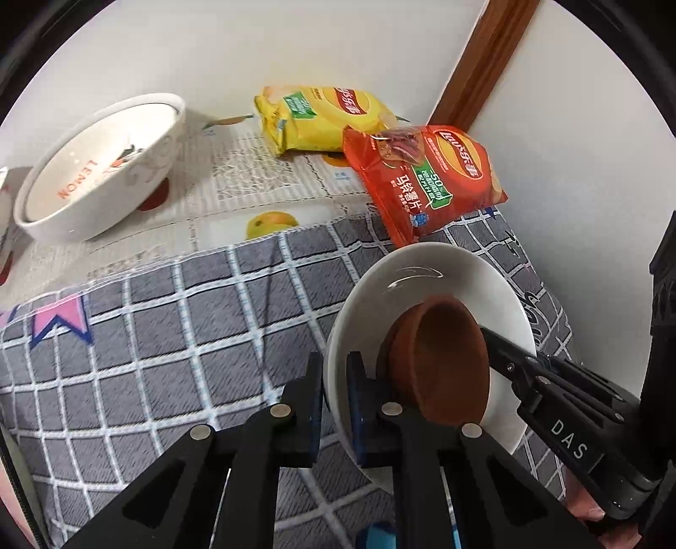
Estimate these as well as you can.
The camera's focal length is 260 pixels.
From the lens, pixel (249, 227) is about 7 in away.
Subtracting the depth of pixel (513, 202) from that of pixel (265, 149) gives -5 in.
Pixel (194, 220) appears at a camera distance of 7 in.
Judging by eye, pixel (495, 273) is 5 in from the camera.
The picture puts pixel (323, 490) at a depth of 5 in.
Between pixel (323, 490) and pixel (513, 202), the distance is 20 in.
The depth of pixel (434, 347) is 5 in.
